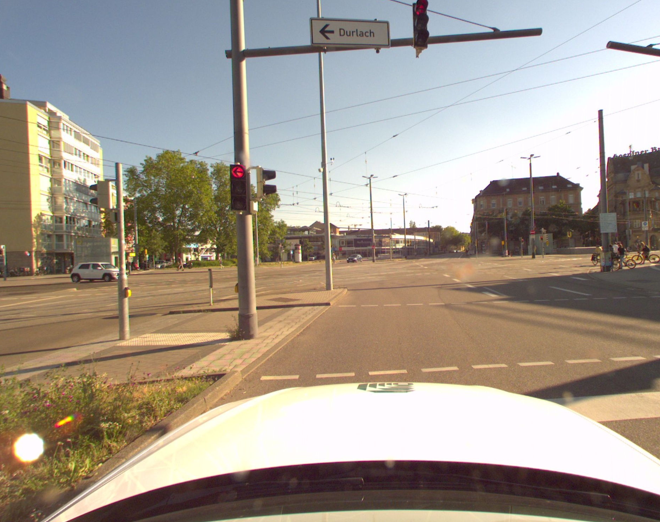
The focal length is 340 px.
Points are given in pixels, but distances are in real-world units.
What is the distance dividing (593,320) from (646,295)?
591 centimetres

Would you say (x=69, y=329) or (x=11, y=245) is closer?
(x=69, y=329)

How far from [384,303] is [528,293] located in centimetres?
579

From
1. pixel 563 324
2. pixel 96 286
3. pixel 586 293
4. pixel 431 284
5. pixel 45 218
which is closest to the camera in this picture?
pixel 563 324

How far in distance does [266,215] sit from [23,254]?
1405 inches

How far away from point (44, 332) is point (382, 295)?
30.2 ft

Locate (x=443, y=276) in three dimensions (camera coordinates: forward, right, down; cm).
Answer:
(2050, 715, 91)

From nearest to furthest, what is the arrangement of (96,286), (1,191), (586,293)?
(586,293), (96,286), (1,191)

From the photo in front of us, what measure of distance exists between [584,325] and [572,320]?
53cm

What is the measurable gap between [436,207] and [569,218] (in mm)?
57790

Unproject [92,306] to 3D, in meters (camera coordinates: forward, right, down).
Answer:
(13.84, -8.35, 1.57)

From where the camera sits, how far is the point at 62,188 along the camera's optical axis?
185 ft

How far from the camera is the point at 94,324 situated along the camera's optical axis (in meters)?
9.76

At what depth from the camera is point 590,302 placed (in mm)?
9355

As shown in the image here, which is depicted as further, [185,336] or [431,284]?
[431,284]

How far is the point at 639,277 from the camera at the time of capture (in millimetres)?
15022

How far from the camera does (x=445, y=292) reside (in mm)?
13002

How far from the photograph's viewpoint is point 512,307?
8924 mm

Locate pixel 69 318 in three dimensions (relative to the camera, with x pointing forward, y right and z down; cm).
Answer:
(1097, -719, 158)

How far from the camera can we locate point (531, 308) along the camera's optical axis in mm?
8657

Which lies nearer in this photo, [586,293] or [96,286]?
[586,293]

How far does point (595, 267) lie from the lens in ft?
75.5

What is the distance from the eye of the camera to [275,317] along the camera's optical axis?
8.84m
